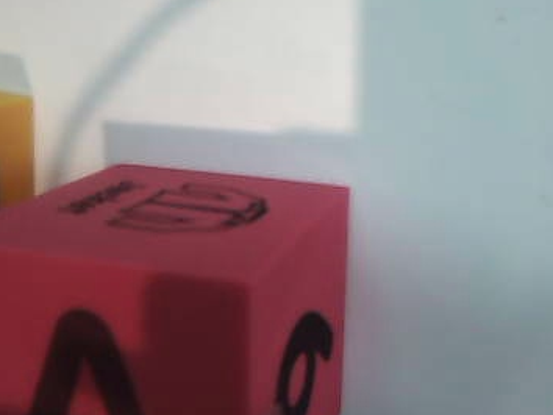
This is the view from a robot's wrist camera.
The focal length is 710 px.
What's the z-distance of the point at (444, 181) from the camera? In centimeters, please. The point at (444, 181) sits about 14 centimeters away.
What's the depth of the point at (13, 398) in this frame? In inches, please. Looks like 4 inches.
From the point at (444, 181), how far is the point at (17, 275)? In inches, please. The distance is about 3 inches.
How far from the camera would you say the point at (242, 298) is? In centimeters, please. Somewhere near 10 centimeters.
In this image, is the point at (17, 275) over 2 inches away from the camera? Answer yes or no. Yes
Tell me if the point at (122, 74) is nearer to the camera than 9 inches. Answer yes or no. Yes
